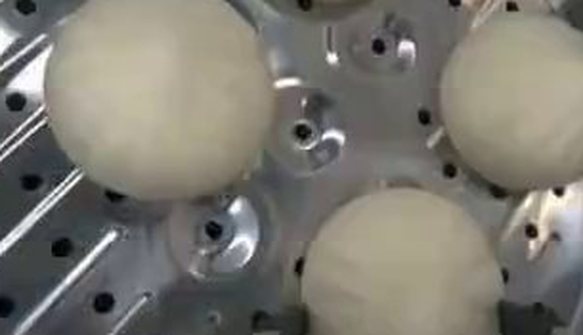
how far away is the tray at [46, 205] from the camera in this shot
Give it in millimetres.
Answer: 227
how far away is the spot at [220, 171] from the camera in this shot
Give it in millimetres.
Answer: 215
how far away is the spot at [419, 115] from the camera in this shot
Give it in millimetres.
Answer: 267
how far away is the spot at [136, 263] from the camera in this shot
Give it in millimetres.
Answer: 228
how far away is the spot at [561, 56] from the camera in this shot
Give it in millimetres.
Answer: 233
how far away is the spot at [394, 29] from the camera in this shot
Give it in millimetres.
Answer: 270
